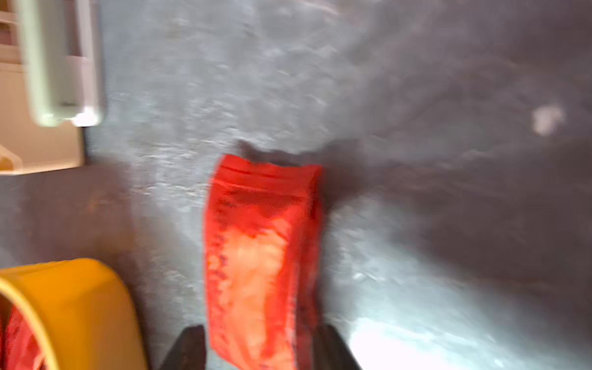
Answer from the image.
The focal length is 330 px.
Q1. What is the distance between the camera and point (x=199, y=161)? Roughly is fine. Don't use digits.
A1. Seventeen centimetres.

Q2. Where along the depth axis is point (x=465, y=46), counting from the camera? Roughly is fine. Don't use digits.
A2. Ten centimetres.

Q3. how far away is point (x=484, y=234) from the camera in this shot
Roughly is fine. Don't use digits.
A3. Eleven centimetres.

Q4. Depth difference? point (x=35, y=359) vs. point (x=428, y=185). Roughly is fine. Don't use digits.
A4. Thirteen centimetres.

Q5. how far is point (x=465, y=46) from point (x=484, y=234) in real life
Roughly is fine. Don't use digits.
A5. Five centimetres.

